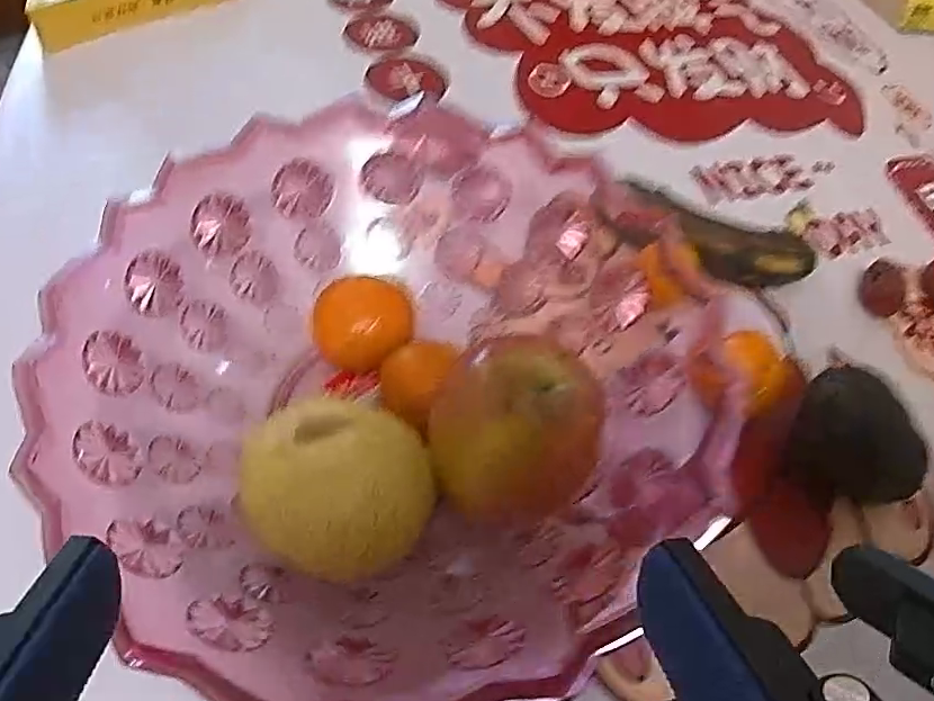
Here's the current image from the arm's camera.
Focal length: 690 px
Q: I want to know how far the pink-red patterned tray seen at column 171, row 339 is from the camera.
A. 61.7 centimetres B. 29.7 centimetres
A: B
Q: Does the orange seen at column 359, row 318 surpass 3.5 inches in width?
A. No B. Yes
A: A
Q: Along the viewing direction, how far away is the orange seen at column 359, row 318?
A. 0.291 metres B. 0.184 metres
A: A
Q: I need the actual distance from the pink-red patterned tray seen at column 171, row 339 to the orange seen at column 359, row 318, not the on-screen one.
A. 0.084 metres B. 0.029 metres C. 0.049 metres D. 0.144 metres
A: A
